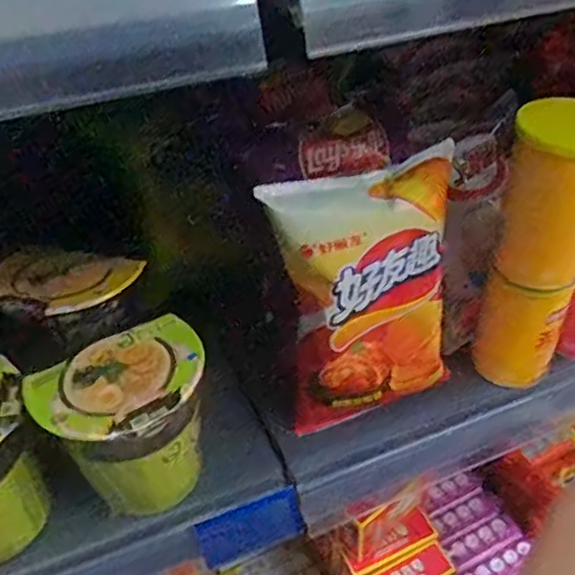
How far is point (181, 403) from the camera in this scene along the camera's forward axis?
0.394m

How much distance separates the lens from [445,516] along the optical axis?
73.7cm

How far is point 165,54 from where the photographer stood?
0.254 meters

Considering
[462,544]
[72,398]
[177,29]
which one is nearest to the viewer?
[177,29]

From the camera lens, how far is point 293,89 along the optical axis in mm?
469

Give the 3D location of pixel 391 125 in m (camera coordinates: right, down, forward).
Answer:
(0.101, -0.156, 0.641)

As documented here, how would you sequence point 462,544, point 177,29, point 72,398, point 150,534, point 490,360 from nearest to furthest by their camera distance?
point 177,29, point 72,398, point 150,534, point 490,360, point 462,544

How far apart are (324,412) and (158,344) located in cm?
14.1

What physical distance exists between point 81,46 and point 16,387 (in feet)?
0.774

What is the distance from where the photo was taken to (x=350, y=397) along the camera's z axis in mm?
486

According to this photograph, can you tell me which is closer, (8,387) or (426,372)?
(8,387)

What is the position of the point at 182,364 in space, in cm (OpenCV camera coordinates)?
(-6.6, 4.9, 41.5)

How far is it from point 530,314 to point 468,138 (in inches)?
7.87

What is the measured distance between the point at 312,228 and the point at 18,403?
0.206 meters

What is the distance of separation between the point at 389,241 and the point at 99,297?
0.200 meters

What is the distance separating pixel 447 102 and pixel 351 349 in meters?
0.279

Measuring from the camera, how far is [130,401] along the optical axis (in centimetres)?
39.5

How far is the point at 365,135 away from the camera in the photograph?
48.7cm

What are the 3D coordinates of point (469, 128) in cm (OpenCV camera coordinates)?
(17.0, -14.7, 61.3)

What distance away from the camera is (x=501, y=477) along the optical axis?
0.764m

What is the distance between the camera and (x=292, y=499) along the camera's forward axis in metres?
0.480

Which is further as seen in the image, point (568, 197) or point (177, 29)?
point (568, 197)

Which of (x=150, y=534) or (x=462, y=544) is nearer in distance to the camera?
(x=150, y=534)
